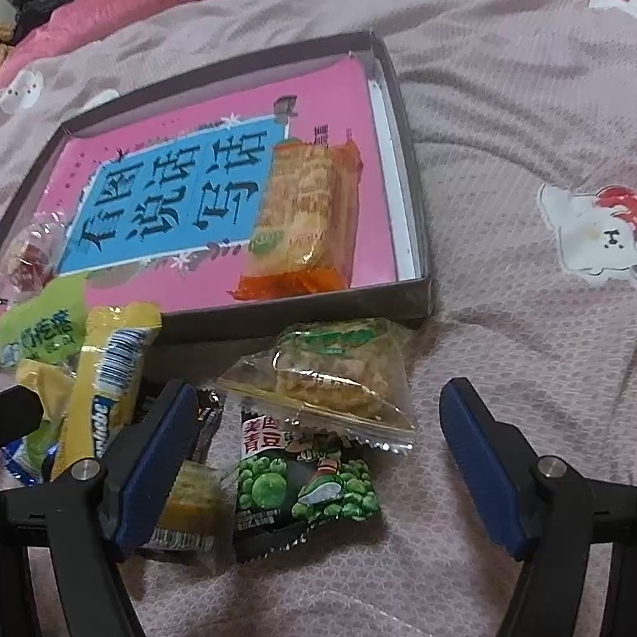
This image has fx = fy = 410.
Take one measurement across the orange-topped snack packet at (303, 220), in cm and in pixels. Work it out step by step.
True span ≈ 4.7 cm
Endpoints: (257, 215), (356, 226)
Span in pixels = sqrt((356 - 257)^2 + (226 - 215)^2) = 100 px
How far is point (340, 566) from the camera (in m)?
0.12
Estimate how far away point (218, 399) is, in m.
0.17
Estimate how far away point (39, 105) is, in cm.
43.1
